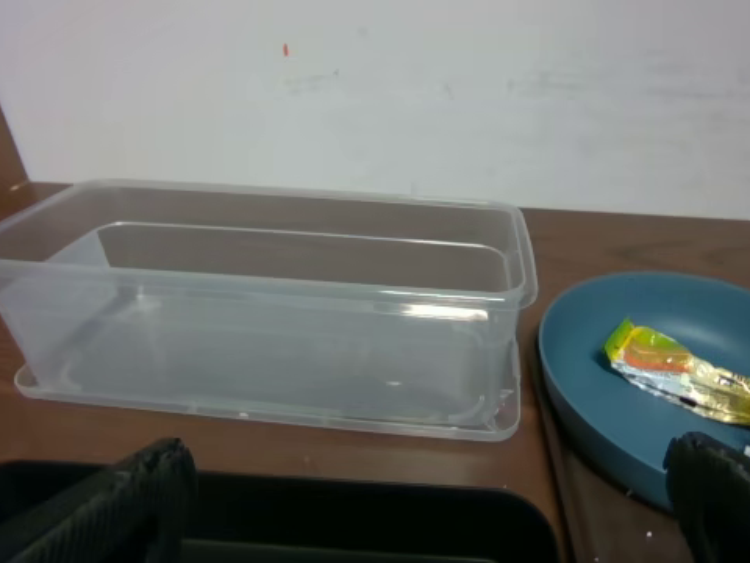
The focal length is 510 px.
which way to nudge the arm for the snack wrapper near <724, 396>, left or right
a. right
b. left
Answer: a
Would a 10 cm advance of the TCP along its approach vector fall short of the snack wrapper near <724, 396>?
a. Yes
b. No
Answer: a
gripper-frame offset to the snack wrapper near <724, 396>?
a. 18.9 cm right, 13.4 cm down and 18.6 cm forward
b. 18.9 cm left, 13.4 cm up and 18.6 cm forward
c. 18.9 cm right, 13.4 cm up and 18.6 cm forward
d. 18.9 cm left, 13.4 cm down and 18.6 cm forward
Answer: a
